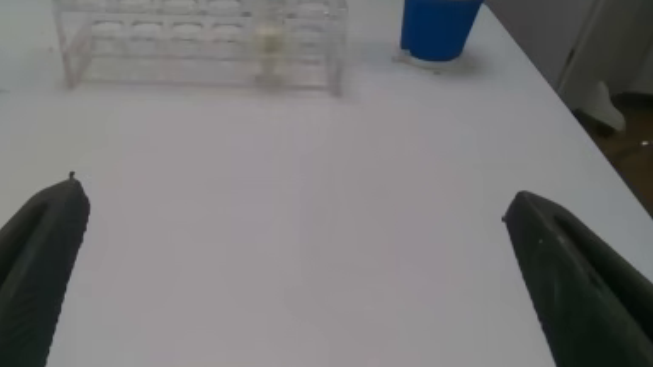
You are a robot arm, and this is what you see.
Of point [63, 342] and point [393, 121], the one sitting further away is point [393, 121].
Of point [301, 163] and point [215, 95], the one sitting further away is point [215, 95].
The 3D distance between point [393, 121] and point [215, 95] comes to 15 cm.
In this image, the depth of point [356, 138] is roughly 44 cm.
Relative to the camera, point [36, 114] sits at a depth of 42 cm.
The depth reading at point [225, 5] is 48 cm.
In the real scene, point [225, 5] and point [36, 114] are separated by 18 cm, point to point.
